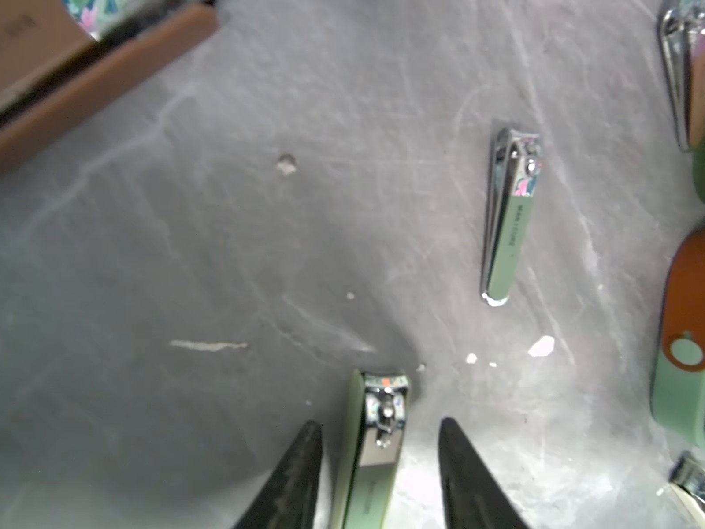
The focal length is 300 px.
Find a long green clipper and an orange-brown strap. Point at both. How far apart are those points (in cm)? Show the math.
Long green clipper: at (509, 215), depth ≈ 10.4 cm
Orange-brown strap: at (695, 293), depth ≈ 13.7 cm
Gap in the image plane ≈ 10.5 cm
Depth gap = 13.7 - 10.4 = 3.3 cm
Straight-line distance = sqrt(gap in the image plane^2 + depth gap^2) = sqrt(10.5^2 + 3.3^2) = 11.0 cm
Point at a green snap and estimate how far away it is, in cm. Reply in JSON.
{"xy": [687, 353], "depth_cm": 14.0}
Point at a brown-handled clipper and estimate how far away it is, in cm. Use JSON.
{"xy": [686, 78], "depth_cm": 12.6}
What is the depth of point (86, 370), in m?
0.073
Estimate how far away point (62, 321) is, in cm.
7.0
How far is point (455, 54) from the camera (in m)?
0.091
